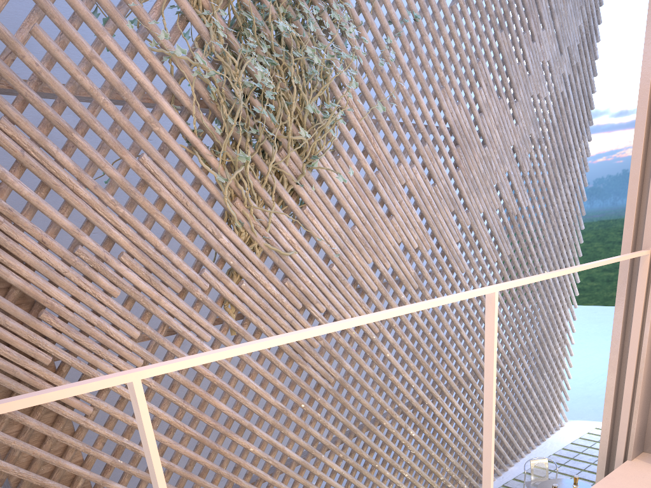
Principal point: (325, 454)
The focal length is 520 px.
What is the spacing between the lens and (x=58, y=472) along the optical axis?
1810 millimetres

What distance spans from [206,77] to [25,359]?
112 centimetres

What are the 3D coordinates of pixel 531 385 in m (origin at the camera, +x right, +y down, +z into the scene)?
(1.83, -0.61, 4.65)

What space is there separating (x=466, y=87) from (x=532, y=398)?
255cm

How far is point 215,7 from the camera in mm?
1825

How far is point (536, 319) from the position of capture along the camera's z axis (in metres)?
4.41

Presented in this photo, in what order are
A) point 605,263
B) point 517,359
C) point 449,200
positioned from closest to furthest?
point 605,263 → point 449,200 → point 517,359

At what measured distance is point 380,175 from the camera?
258 cm

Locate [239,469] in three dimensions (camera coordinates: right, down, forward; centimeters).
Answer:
(-39, 7, 239)

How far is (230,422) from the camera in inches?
90.6

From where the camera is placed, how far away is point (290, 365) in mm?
2484

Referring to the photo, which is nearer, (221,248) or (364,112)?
(221,248)

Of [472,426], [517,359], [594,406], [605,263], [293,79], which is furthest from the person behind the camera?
[594,406]

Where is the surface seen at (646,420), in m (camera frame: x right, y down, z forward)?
(0.79, -0.08, 1.29)

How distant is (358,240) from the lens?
257 centimetres

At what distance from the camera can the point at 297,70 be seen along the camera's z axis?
2.04 metres

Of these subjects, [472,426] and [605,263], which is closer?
[605,263]

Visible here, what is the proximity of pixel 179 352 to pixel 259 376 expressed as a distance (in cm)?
201

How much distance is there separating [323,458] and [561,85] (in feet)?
10.9

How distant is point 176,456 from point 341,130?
1638mm

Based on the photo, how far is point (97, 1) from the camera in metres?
1.57

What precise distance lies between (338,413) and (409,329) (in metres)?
0.74

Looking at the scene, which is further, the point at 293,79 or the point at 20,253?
the point at 293,79
